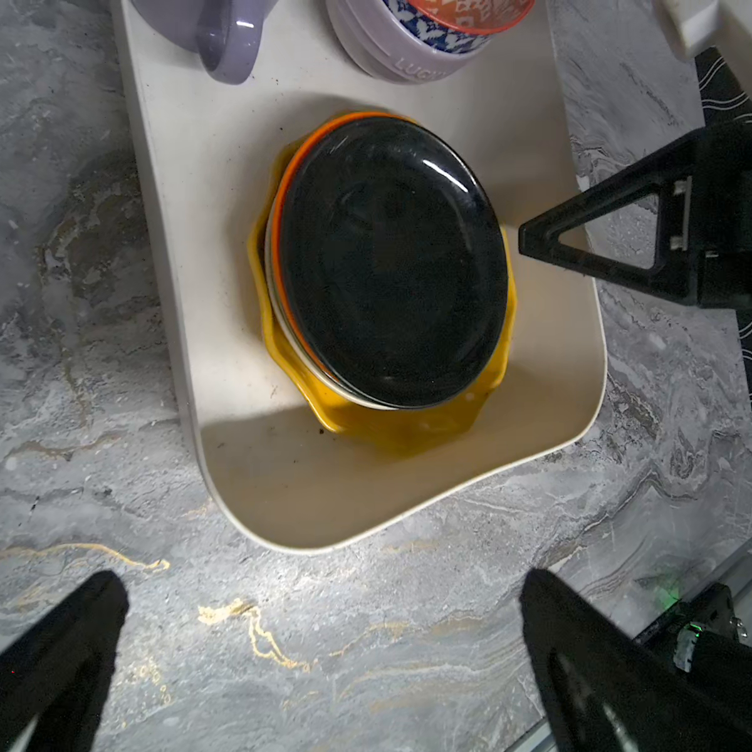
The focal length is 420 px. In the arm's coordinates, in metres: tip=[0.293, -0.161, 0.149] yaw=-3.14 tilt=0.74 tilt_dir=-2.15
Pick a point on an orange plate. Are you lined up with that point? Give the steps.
Orange plate: at (292, 163)
Spot straight below the gripper: (238, 528)
Gap right in the image ≈ 0.030 m
Gap up in the image ≈ 0.154 m
Image right, in the arm's axes = (cos(yaw), sin(yaw)) = (cos(-3.14), sin(-3.14)) = (-1.000, -0.002)
Image up, in the arm's axes = (-sin(yaw), cos(yaw)) = (0.002, -1.000)
Move = gap right × image right + gap up × image up = 0.030 × (-1.000, -0.002) + 0.154 × (0.002, -1.000) = (-0.030, -0.154) m
New position = tip + move = (0.293, -0.161) + (-0.030, -0.154) = (0.263, -0.315) m
Distance to move = √((-0.030)² + (-0.154)²) = 0.157 m
Lined up (within 0.02 m)? 0.157 ≥ 0.02, so no
